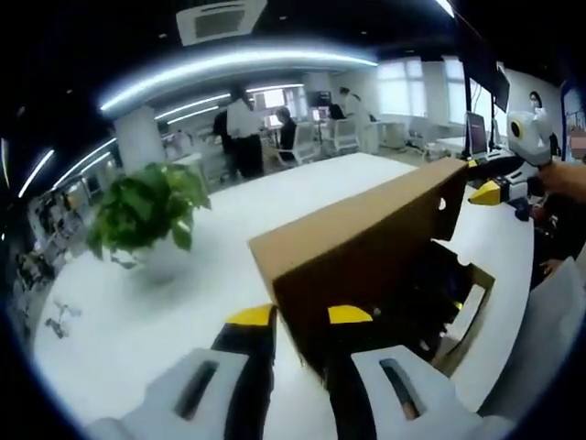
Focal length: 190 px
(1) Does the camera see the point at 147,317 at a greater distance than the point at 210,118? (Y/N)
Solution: N
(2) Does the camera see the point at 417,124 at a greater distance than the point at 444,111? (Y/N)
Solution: Y
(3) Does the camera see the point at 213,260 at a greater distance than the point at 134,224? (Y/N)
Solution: Y
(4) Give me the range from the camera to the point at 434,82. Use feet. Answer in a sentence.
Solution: From the look of it, the point at 434,82 is 9.6 ft from the camera.
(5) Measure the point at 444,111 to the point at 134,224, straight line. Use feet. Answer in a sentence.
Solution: The distance of the point at 444,111 from the point at 134,224 is about 17.5 ft.
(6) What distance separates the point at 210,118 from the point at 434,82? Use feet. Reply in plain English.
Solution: Straight-line distance, the point at 210,118 to the point at 434,82: 19.8 ft.
